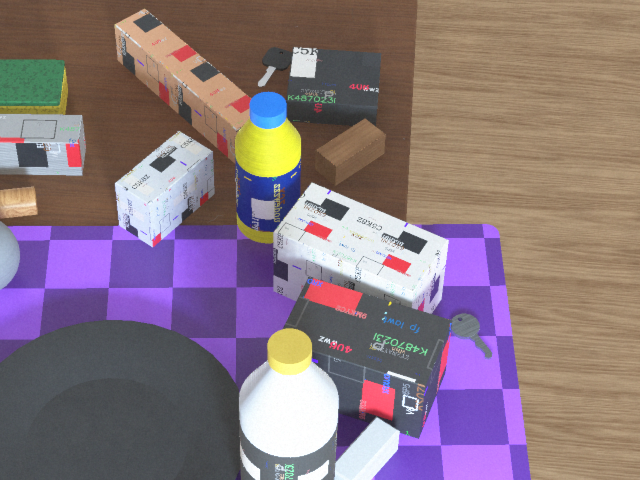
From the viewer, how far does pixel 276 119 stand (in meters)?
1.33

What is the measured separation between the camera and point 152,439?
50.75 inches

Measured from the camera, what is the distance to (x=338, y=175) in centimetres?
147.0

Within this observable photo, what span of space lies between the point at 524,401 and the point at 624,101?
64.7cm

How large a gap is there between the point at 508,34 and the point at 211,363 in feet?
5.36

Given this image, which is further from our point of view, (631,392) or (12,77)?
(631,392)

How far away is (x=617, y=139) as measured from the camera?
2.67 meters

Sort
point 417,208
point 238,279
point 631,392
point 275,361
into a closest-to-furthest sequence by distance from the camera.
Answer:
1. point 275,361
2. point 238,279
3. point 631,392
4. point 417,208

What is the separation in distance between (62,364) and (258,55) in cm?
40.9

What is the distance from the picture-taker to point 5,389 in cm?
130.4

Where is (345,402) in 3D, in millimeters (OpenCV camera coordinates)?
(20, 128, 1299)

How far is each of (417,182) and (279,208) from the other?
1219mm

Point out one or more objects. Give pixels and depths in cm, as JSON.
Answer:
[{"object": "bottle", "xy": [288, 414], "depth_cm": 112.1}]

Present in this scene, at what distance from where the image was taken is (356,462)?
4.102 feet

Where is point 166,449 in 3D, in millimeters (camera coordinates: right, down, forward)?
(-119, 163, 1283)

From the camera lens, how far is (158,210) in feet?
4.59

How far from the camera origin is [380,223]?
1.34 m

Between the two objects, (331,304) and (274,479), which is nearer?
(274,479)
